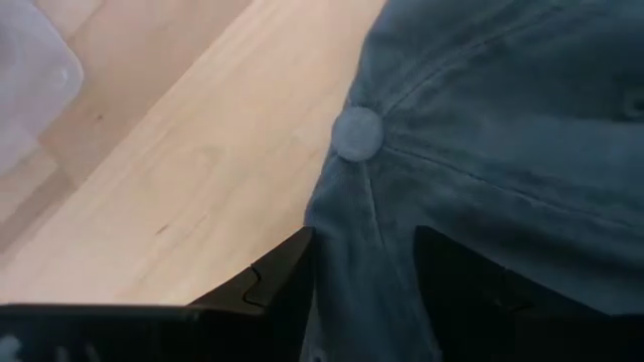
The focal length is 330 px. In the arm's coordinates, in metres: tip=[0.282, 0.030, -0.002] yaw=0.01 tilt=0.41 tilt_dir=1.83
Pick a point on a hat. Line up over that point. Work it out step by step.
Hat: pixel (483, 151)
Where the gripper would land: (355, 240)
Offset right in the image ≈ 0.043 m
Offset up in the image ≈ 0.030 m
Image right, in the arm's axes = (cos(yaw), sin(yaw)) = (cos(0.01), sin(0.01)) = (1.000, 0.010)
Image up, in the arm's axes = (-sin(yaw), cos(yaw)) = (-0.010, 1.000)
Move = offset right × image right + offset up × image up = 0.043 × (1.000, 0.010) + 0.030 × (-0.010, 1.000) = (0.043, 0.030) m
New position = tip + move = (0.282, 0.030) + (0.043, 0.030) = (0.325, 0.060) m
Distance to move = √(0.043² + 0.030²) = 0.052 m
Lined up already (within 0.02 m)? 0.052 ≥ 0.02, so no
